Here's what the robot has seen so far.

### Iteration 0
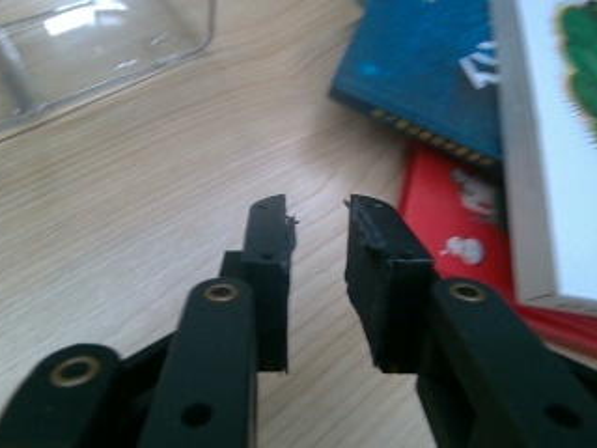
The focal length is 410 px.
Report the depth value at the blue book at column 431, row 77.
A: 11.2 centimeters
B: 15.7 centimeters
B
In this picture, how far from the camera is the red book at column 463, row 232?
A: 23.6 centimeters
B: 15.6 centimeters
B
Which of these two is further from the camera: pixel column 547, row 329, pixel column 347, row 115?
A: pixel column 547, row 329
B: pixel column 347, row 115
B

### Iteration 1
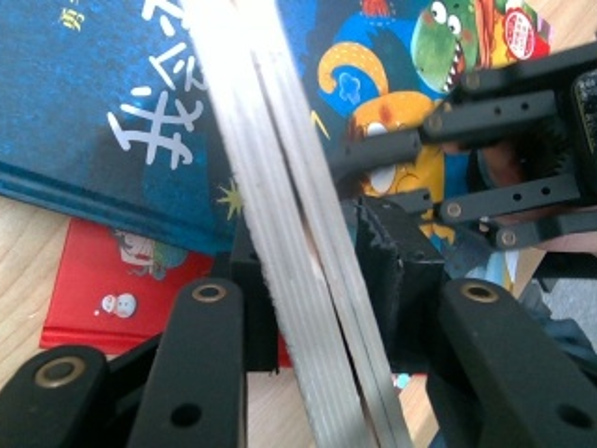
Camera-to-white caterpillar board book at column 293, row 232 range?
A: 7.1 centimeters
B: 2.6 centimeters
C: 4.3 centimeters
A
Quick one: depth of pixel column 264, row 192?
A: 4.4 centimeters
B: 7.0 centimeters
B

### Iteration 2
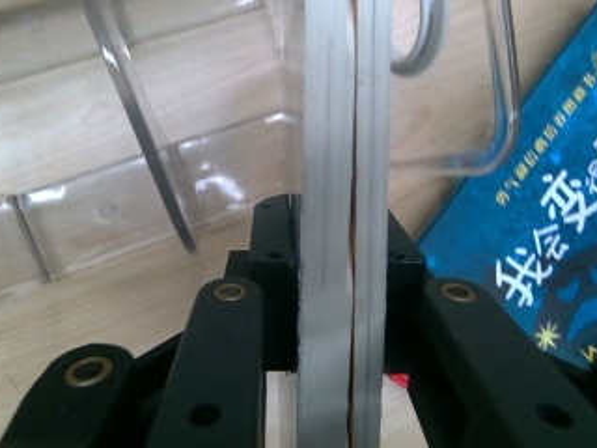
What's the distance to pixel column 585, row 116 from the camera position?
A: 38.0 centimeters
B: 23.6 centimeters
B
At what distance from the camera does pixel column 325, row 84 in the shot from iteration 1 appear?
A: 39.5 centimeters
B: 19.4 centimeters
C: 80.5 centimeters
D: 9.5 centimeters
B
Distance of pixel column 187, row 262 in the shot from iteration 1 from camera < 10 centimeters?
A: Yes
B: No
B
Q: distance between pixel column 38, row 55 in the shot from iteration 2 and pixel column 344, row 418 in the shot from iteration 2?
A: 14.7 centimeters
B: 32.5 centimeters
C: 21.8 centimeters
C
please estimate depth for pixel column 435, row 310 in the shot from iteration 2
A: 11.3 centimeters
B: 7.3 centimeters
B
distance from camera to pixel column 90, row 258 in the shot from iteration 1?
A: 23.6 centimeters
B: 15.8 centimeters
B
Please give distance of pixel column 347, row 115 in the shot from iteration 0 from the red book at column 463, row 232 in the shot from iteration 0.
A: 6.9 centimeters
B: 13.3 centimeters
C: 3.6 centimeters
A
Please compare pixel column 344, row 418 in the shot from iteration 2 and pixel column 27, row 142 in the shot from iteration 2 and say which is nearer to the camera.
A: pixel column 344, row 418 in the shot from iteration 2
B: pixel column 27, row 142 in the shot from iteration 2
A
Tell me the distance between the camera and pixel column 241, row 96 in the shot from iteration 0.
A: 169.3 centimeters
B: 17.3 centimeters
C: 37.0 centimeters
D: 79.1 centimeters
B
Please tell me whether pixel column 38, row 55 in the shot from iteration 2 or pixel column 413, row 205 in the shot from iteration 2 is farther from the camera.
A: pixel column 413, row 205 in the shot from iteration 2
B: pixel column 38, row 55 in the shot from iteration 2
A
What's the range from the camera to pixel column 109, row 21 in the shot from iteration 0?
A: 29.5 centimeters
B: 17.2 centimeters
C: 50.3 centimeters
B
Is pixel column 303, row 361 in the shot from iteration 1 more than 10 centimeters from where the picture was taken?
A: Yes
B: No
B
